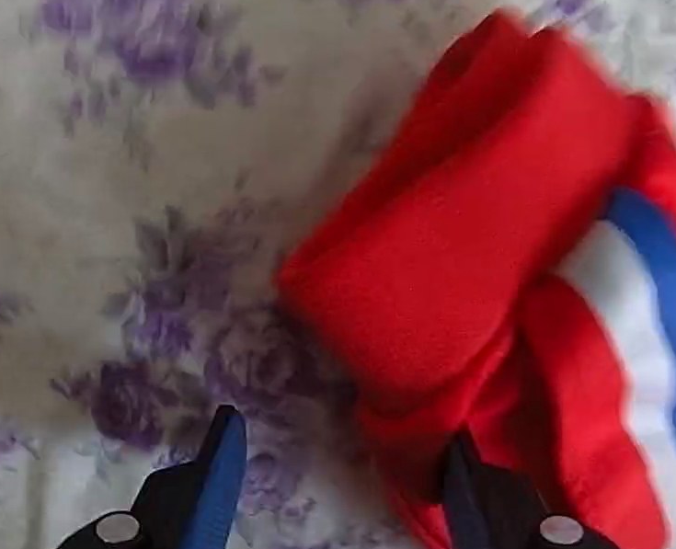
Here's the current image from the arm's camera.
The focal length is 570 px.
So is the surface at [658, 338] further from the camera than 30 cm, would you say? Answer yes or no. no
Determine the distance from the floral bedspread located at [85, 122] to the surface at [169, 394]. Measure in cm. Close to 6.4 cm.
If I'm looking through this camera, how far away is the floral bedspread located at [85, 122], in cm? 11.4 cm from the camera.
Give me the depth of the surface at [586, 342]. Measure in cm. Around 11.7 cm.
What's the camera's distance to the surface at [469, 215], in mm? It's roughly 114 mm from the lens.
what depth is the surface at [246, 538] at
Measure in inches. Its depth is about 4.9 in.
